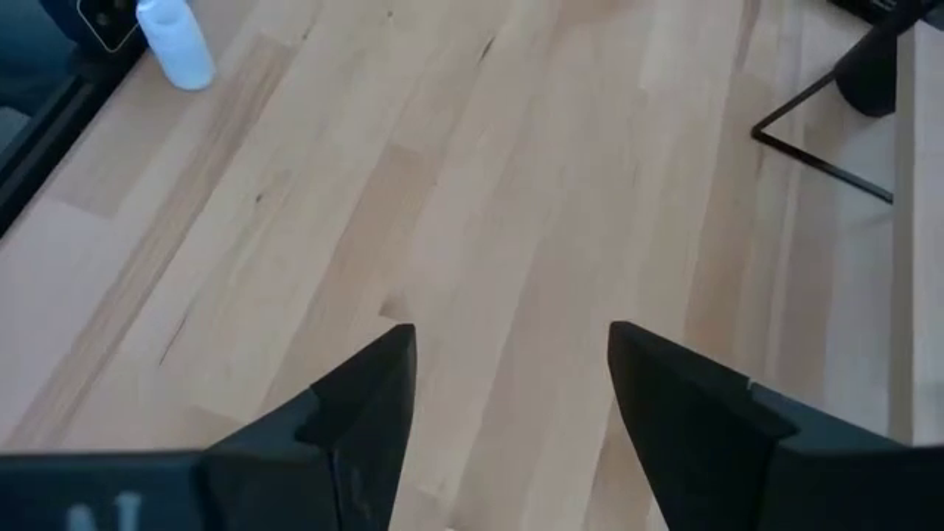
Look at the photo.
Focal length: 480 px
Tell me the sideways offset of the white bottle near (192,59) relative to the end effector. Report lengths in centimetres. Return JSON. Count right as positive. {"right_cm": -20.7}
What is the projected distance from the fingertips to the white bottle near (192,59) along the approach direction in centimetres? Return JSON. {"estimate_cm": 26.3}
